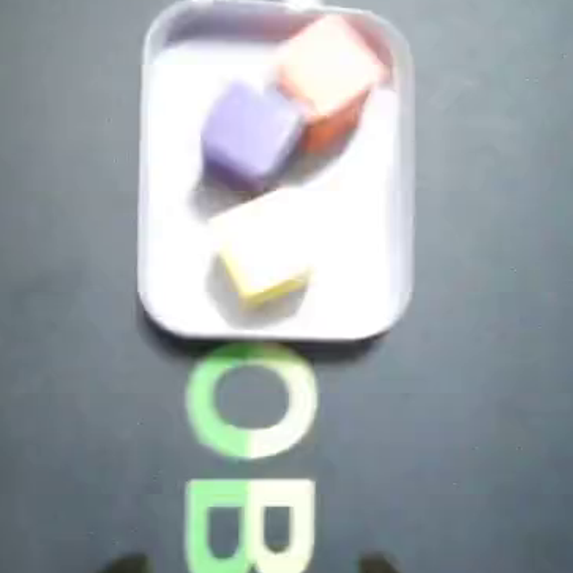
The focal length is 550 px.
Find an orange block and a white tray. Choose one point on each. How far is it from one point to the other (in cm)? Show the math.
Orange block: at (327, 67), depth ≈ 16.8 cm
White tray: at (392, 201), depth ≈ 18.5 cm
Difference in the image plane ≈ 4.3 cm
Depth difference = 18.5 - 16.8 = 1.7 cm
Total distance = sqrt(difference in the image plane^2 + depth difference^2) = sqrt(4.3^2 + 1.7^2) = 4.6 cm
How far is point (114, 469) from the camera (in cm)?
16.5
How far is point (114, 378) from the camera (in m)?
0.17
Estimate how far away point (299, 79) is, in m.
0.17
